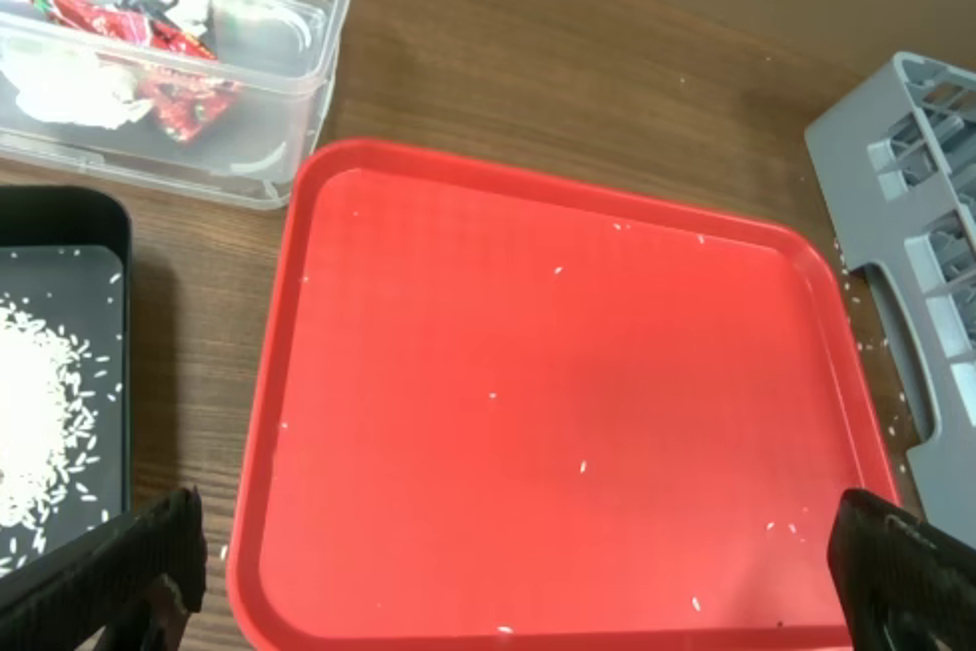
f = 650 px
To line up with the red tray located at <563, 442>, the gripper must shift right.
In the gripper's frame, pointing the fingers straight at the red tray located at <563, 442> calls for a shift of 0.02 m to the right and 0.17 m down.
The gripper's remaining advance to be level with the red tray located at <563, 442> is 0.23 m.
